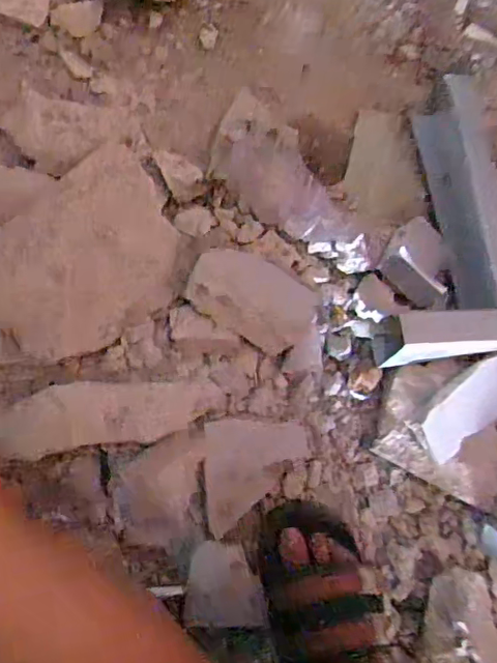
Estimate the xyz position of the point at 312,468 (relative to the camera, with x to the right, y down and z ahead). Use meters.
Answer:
(0.066, 0.142, 0.620)

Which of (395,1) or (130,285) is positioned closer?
(130,285)

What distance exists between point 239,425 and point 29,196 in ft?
0.988

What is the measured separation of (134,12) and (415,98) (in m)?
0.324

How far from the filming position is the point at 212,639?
1.830ft

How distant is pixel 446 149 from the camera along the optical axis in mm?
635

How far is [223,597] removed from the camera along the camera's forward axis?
0.571m

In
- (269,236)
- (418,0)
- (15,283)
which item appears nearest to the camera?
(15,283)

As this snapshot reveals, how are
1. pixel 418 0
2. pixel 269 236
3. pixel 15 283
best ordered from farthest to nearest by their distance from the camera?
pixel 418 0 → pixel 269 236 → pixel 15 283

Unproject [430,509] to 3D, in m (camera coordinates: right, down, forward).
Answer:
(0.189, 0.184, 0.622)

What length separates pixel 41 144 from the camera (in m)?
0.566

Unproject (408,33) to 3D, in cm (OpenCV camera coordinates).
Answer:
(18.6, -34.5, 66.7)

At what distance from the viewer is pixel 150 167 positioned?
22.59 inches

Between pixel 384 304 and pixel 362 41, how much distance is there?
1.080ft

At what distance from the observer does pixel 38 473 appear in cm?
56.6

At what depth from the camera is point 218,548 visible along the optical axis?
58.2 cm

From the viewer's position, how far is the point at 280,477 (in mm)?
612

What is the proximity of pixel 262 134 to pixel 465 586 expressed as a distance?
50.4 cm

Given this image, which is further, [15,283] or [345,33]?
[345,33]

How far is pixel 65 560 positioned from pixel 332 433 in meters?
0.286

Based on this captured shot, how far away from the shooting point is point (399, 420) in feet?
1.988

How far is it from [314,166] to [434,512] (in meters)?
0.384
